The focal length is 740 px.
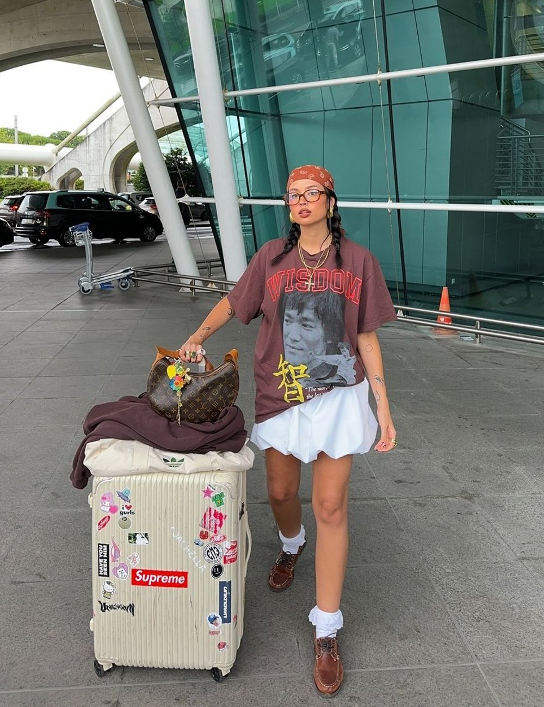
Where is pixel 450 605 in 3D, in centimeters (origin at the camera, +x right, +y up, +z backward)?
(87, -122, -360)

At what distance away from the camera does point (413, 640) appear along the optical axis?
3316mm

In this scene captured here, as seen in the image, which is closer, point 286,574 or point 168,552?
point 168,552

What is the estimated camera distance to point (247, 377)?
796 cm

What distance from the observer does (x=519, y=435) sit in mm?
6172

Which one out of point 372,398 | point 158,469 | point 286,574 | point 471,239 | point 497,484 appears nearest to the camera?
point 158,469

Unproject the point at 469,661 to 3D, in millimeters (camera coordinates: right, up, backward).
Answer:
(842, -1312, -3150)

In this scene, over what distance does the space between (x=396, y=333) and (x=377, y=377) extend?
7.49 meters

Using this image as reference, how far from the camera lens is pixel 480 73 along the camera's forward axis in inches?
436

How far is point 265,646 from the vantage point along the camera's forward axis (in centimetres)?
327

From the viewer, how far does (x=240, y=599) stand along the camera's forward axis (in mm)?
3104

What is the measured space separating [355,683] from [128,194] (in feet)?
130

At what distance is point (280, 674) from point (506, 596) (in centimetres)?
128

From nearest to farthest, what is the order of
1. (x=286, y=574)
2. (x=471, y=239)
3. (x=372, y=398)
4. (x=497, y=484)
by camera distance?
(x=286, y=574)
(x=497, y=484)
(x=372, y=398)
(x=471, y=239)

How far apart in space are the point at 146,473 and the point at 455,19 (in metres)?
10.4

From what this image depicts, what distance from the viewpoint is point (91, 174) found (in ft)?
187

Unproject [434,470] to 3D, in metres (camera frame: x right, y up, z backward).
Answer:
(1.18, -0.85, -5.36)

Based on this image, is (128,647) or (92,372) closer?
(128,647)

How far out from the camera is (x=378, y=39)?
11.6 m

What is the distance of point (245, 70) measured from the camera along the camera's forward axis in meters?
13.2

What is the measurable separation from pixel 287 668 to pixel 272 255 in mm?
1763

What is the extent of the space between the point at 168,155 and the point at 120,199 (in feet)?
20.4

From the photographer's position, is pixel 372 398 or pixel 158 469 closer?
pixel 158 469
